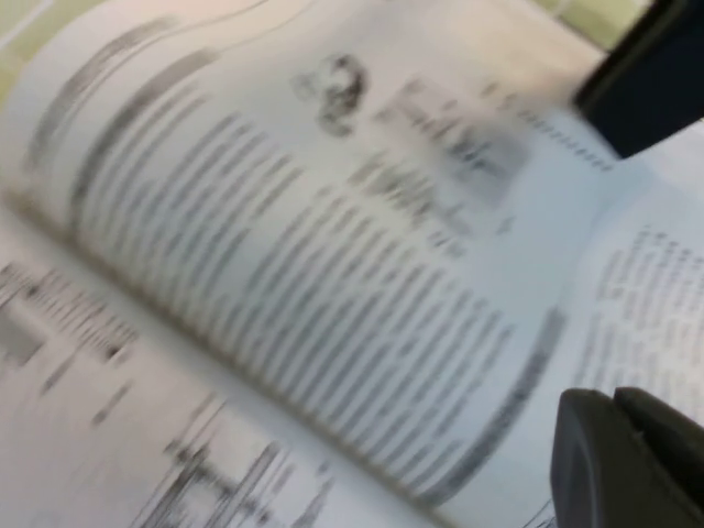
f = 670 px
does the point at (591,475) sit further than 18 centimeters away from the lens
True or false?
False.
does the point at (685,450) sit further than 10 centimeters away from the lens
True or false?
False.
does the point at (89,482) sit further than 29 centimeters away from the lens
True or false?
False.
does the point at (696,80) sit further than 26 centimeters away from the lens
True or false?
False.
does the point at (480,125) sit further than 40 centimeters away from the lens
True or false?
False.
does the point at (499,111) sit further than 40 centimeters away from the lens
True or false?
False.
